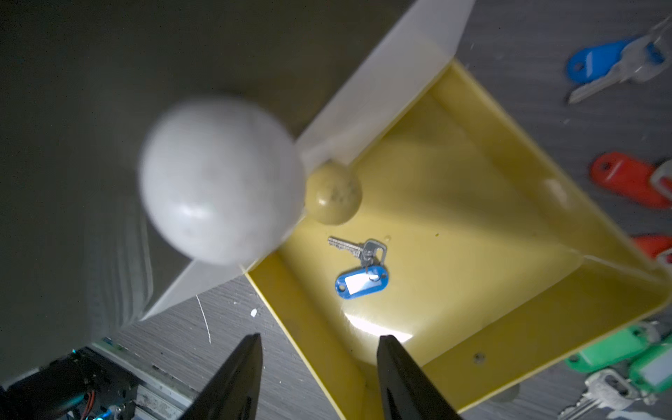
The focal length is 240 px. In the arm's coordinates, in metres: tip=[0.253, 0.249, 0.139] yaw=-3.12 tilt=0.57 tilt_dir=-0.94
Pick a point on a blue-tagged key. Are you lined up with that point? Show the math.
Blue-tagged key: pixel (362, 282)
Spot straight below the gripper: (373, 272)
Offset right in the picture ≈ -0.010 m
Offset up in the picture ≈ -0.010 m
Picture right, in the arm's axes = (cos(yaw), sin(yaw)) = (cos(-3.12), sin(-3.12)) = (-1.000, -0.022)
Picture up, in the arm's axes = (-sin(yaw), cos(yaw)) = (0.022, -1.000)
Move = offset right * picture right + offset up * picture up = -0.010 * (-1.000, -0.022) + (-0.010) * (0.022, -1.000) = (0.010, 0.010) m
New position = tip + move = (0.253, 0.249) + (0.010, 0.010) = (0.263, 0.259) m
Distance to move = sqrt(0.010^2 + 0.010^2) = 0.014 m
Lined up (within 0.02 m)? 0.014 < 0.02, so yes
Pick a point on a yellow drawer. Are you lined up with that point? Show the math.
Yellow drawer: pixel (519, 276)
Spot straight below the gripper: (373, 272)
Offset right in the picture ≈ 0.109 m
Offset up in the picture ≈ 0.006 m
Picture right, in the arm's axes = (cos(yaw), sin(yaw)) = (cos(-3.12), sin(-3.12)) = (-1.000, -0.022)
Picture up, in the arm's axes = (-sin(yaw), cos(yaw)) = (0.022, -1.000)
Move = offset right * picture right + offset up * picture up = 0.109 * (-1.000, -0.022) + 0.006 * (0.022, -1.000) = (-0.109, -0.008) m
New position = tip + move = (0.253, 0.249) + (-0.109, -0.008) = (0.144, 0.241) m
Distance to move = sqrt((-0.109)^2 + (-0.008)^2) = 0.109 m
Lined up (within 0.02 m)? 0.109 >= 0.02, so no
